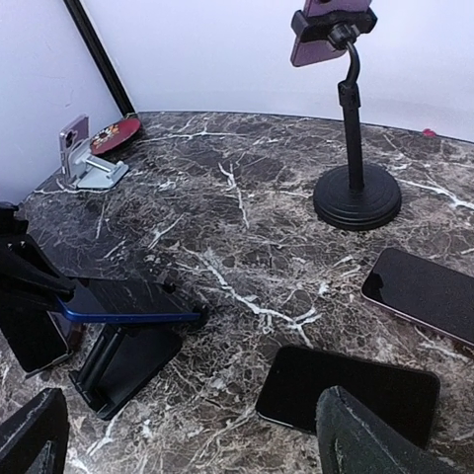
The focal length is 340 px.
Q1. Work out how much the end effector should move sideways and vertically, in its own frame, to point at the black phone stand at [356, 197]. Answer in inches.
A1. Right: 7.6 in and down: 1.0 in.

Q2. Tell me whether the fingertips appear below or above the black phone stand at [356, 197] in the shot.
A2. Below.

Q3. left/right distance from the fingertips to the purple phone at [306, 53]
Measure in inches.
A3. Right: 4.6 in.

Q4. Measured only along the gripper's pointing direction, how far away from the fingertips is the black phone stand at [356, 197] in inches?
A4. Approximately 11.2 in.

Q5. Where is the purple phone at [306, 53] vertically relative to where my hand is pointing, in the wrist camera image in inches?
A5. Up: 5.1 in.

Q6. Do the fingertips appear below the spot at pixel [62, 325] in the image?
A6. Yes.

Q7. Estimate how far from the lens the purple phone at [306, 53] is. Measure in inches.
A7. Approximately 11.8 in.

